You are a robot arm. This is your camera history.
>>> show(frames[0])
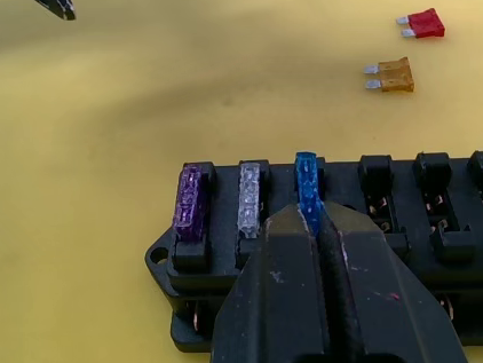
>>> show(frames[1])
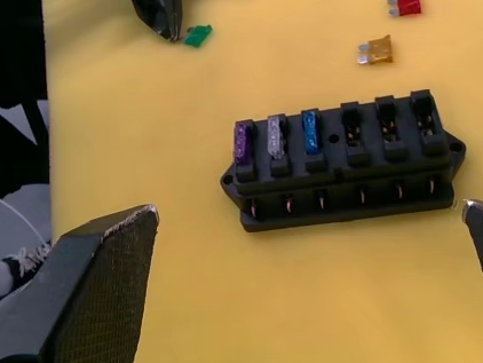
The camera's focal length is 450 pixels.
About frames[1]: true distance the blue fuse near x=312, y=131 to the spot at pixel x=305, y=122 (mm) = 5
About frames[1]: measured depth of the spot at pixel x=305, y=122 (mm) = 188
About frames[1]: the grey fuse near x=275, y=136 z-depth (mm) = 190
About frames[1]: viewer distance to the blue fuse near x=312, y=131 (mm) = 186
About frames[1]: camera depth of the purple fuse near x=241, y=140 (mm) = 195
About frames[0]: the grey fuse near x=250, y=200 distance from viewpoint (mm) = 114
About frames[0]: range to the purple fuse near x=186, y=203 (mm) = 113
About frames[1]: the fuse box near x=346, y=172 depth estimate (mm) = 181
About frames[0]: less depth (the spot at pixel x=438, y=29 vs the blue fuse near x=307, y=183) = blue fuse near x=307, y=183
